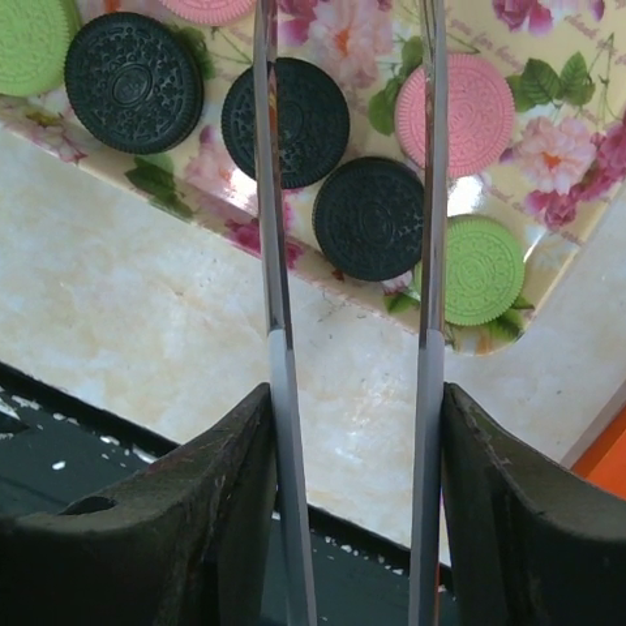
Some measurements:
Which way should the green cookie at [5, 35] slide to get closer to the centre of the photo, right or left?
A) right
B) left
A) right
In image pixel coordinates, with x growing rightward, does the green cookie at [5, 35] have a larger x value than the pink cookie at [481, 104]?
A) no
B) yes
A) no
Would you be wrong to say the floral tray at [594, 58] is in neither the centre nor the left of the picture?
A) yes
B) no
B) no
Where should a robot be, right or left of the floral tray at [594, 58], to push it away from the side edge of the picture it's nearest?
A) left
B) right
B) right
